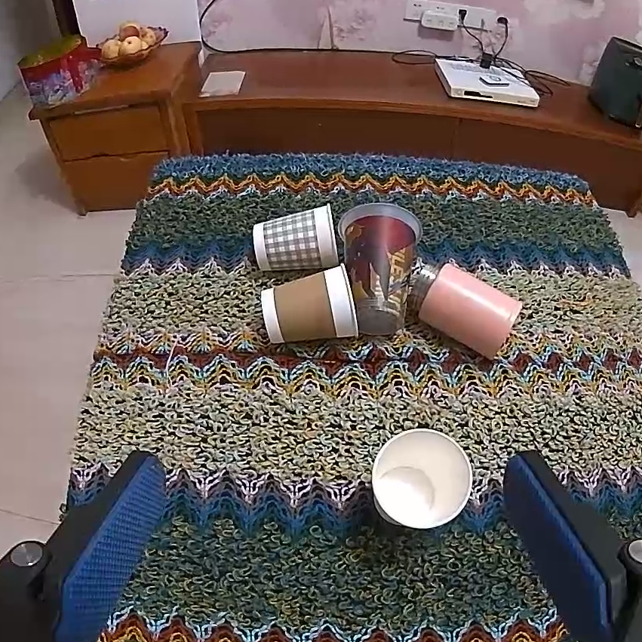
Question: Trimming the picture from its left side, which would disappear sooner: the pink cup @ (468, 307) or the checked cup @ (295, 238)?
Answer: the checked cup

Question: For a person standing opposite the camera and facing it, which side of the checked cup @ (295, 238) is the white paper cup @ (421, 488) on from their point of view, right or left?
Answer: left

Question: For someone behind the camera facing the same way, is the pink cup @ (468, 307) on their left-hand side?
Answer: no

Question: Should the camera pan right to bring the white paper cup @ (421, 488) to the centre of the shot?
Answer: yes

Question: With y measured upward from the image's bottom edge, is the y of the brown-sleeved cup @ (310, 303) greater than the y of the white paper cup @ (421, 488)?
Answer: yes

